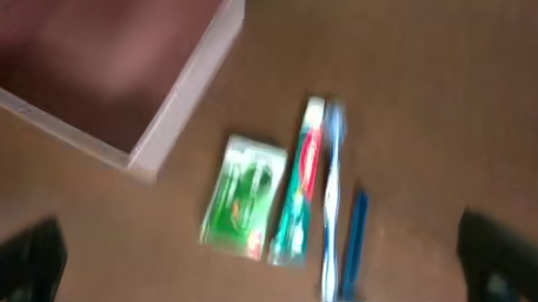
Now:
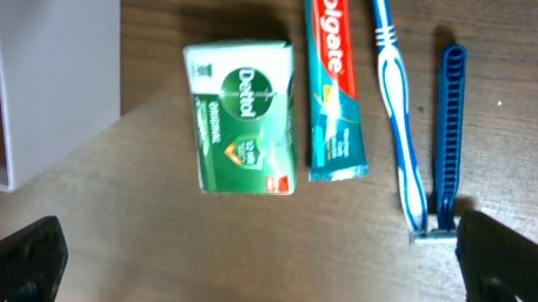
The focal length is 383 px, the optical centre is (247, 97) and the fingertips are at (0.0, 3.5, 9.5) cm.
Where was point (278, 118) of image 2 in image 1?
[268, 203]
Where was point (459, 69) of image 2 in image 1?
[363, 213]
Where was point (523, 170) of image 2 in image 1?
[390, 279]
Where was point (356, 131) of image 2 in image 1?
[305, 234]
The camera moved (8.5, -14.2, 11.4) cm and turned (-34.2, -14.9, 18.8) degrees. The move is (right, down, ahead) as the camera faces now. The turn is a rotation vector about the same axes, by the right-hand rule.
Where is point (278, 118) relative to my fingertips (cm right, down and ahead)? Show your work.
In image 1: (268, 203)
Lens distortion: small
Without the rotation = (268, 203) rotated by (34.2, 14.9, -18.8) degrees = (371, -63)
Shift in y = -63 − 118 = -181 px
Pixels from centre = -63 − 97 = -160 px
Depth = (focal length × move down − pixels from centre × move ahead) ÷ shift = (383 × (-14.2) − (-160) × 11.4) ÷ (-181) = (-5438.6 − (-1824)) ÷ (-181) = -3614.6 ÷ (-181) = 20.0 cm
Right of the camera = (x − centre x) × depth ÷ focal length = (278 − 247) × 20.0 ÷ 383 = 1.6 cm
Down from the camera = (y − centre y) × depth ÷ focal length = (118 − 97) × 20.0 ÷ 383 = 1.1 cm
From the fingertips = (right, down, depth) − fingertips = (1.6, 1.1, 20.0) − (0.0, 3.5, 9.5) = (1.6, -2.4, 10.5) cm
Between the fingers? no
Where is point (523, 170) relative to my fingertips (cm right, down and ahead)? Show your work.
In image 1: (390, 279)
Lens distortion: small
Without the rotation = (390, 279) rotated by (34.2, 14.9, -18.8) degrees = (525, -29)
Shift in y = -29 − 170 = -199 px
Pixels from centre = -29 − 97 = -126 px
Depth = (focal length × move down − pixels from centre × move ahead) ÷ shift = (383 × (-14.2) − (-126) × 11.4) ÷ (-199) = (-5438.6 − (-1436.4)) ÷ (-199) = -4002.2 ÷ (-199) = 20.1 cm
Right of the camera ≈ 14.7 cm
Down from the camera ≈ 3.9 cm
From the fingertips = (right, down, depth) − fingertips = (14.7, 3.9, 20.1) − (0.0, 3.5, 9.5) = (14.7, 0.4, 10.6) cm
Between the fingers? no
